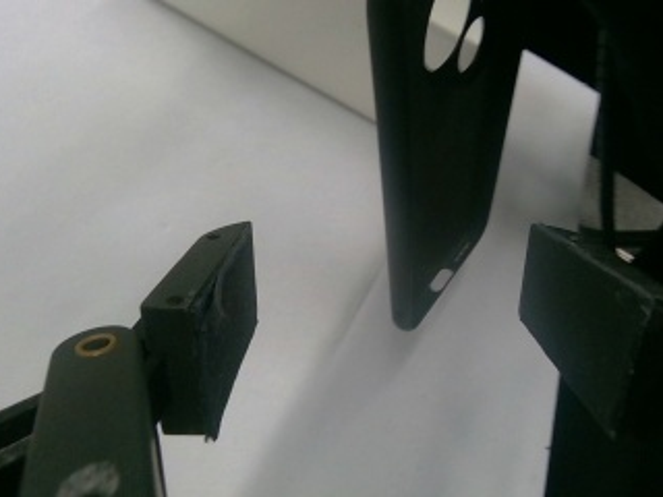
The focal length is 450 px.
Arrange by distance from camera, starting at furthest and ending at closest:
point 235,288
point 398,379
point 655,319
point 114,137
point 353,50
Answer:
point 353,50
point 114,137
point 398,379
point 235,288
point 655,319

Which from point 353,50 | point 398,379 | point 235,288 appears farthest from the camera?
point 353,50

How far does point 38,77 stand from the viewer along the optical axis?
27.8 cm

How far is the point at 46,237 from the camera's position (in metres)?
0.229

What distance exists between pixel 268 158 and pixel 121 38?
0.137 meters

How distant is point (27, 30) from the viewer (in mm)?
294

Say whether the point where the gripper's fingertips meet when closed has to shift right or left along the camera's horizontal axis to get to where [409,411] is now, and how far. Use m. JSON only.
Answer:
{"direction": "right", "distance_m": 0.028}

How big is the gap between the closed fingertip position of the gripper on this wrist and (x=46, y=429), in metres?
0.076

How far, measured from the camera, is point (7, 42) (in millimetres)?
285

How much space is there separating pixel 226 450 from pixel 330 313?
8.7 centimetres

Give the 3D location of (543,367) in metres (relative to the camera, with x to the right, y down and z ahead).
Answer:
(0.133, 0.075, 0.276)

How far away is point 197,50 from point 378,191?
168 millimetres

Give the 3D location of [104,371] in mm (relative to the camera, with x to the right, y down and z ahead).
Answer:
(-32, 18, 65)

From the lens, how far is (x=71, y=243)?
0.231 m

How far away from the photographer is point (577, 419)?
254 millimetres

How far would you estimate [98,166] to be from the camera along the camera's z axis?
0.847 ft

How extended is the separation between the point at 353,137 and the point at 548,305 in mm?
250

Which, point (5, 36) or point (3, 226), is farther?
point (5, 36)

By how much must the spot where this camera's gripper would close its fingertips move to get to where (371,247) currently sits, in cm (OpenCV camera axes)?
(1.3, -0.3, 17.3)

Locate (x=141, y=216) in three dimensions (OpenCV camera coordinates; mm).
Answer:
(-104, -18, 250)

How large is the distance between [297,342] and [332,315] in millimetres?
26

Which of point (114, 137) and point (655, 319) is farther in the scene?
point (114, 137)

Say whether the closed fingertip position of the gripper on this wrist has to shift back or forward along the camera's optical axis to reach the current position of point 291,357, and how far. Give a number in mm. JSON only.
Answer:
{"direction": "forward", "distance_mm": 122}

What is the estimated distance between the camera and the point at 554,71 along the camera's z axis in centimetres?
47.4

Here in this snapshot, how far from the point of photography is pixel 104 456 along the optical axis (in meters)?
0.050

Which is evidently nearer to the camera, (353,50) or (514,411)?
(514,411)

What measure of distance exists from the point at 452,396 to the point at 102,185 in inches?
8.95
